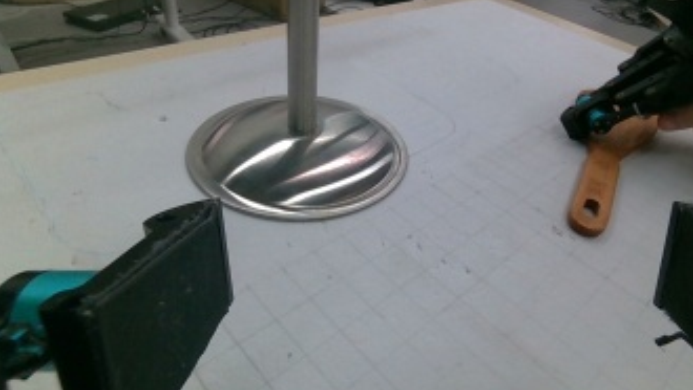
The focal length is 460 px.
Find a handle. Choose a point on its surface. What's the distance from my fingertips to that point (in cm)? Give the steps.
Where the fingertips would meet: pixel (438, 220), depth ~ 11.2 cm
Handle: pixel (595, 189), depth ~ 31.3 cm
Ahead = object depth - fingertip depth = 31.3 - 11.2 = 20.1 cm
Right of the fingertips ~ 12.8 cm
Down from the fingertips ~ -0.9 cm
Total distance = sqrt(ahead**2 + right**2 + down**2) = sqrt(20.1**2 + 12.8**2 + (-0.9)**2) = 23.8 cm
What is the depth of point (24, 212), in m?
0.236
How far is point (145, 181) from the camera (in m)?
0.269
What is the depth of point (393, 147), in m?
0.327
